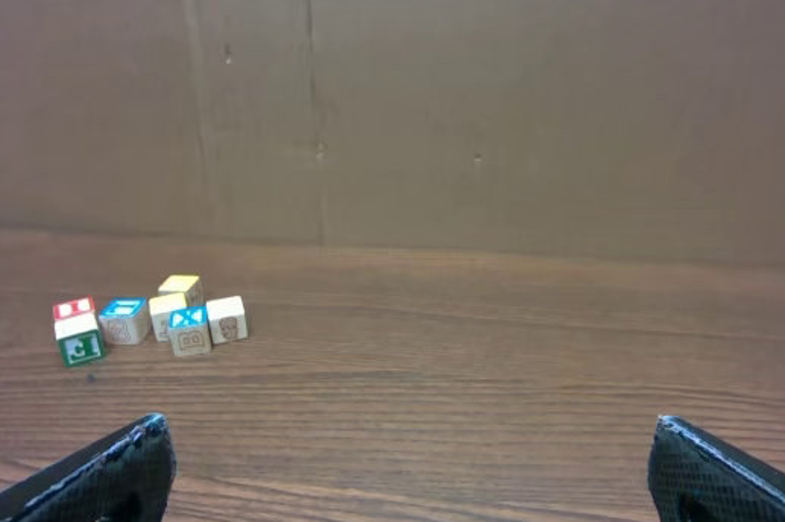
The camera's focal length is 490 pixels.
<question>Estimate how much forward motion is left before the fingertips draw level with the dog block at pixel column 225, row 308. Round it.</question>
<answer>31 centimetres</answer>
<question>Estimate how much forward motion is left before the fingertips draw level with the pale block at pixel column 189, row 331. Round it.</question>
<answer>28 centimetres</answer>
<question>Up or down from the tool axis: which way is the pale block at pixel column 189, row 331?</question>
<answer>Down</answer>
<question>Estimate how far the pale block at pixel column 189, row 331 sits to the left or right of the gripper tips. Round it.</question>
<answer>Left by 19 centimetres</answer>
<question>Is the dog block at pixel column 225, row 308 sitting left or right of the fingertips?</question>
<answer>Left</answer>
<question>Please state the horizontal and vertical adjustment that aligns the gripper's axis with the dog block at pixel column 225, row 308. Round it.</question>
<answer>Left by 17 centimetres, then down by 15 centimetres</answer>
